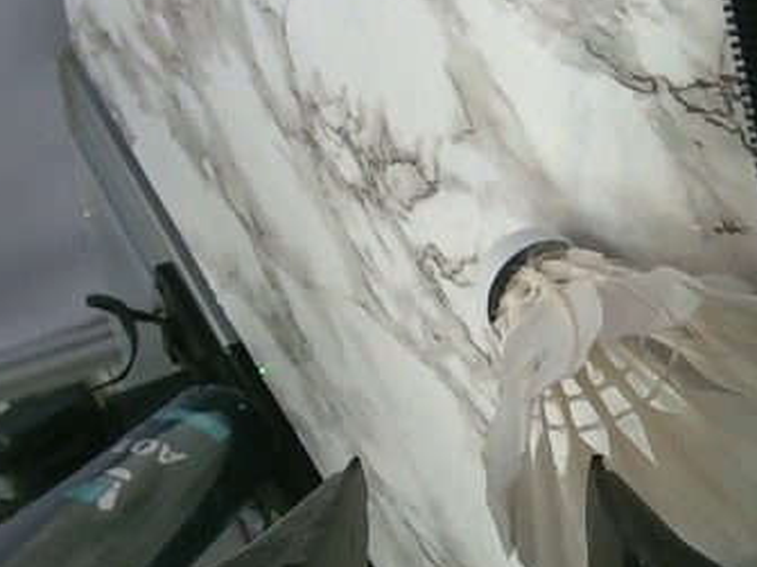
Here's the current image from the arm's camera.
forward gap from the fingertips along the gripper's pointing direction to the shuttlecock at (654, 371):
0.04 metres
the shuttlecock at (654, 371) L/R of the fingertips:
right
